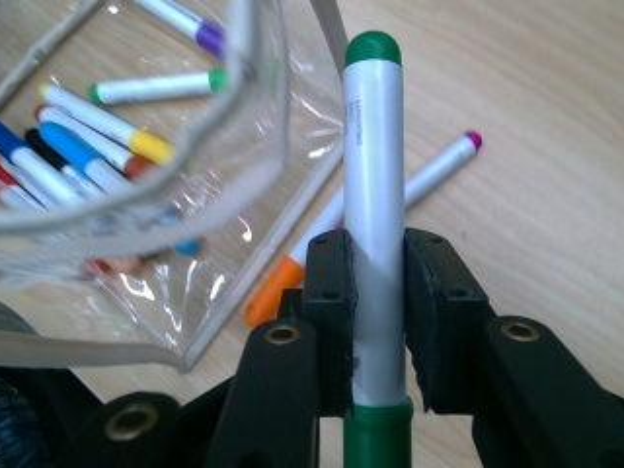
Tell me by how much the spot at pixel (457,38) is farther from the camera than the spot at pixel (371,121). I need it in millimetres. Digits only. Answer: 195
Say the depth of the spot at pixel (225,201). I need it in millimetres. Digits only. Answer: 289
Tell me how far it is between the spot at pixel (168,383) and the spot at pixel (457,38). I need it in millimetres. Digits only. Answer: 305
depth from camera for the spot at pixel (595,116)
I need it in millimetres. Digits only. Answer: 273
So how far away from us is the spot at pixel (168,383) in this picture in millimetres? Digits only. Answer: 262
